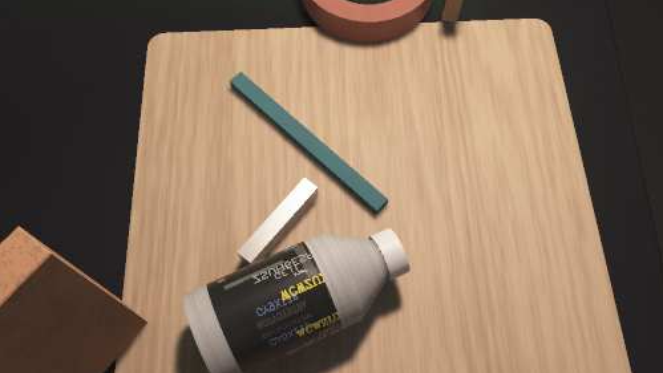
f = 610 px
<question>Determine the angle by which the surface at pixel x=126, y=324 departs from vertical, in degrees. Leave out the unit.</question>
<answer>0</answer>
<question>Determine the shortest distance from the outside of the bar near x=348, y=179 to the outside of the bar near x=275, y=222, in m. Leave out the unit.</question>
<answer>0.018</answer>
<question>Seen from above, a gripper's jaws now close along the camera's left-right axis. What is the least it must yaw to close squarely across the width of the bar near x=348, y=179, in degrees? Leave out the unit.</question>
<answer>44</answer>
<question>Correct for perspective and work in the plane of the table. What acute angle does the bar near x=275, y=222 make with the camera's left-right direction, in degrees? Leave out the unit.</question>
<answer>51</answer>
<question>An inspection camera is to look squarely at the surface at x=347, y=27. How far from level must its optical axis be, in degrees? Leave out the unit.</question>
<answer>0</answer>
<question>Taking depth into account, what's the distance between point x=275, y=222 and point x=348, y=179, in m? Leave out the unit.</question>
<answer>0.060</answer>
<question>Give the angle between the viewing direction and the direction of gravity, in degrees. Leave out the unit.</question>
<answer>24</answer>
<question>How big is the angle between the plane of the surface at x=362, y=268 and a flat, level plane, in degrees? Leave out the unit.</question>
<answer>36</answer>
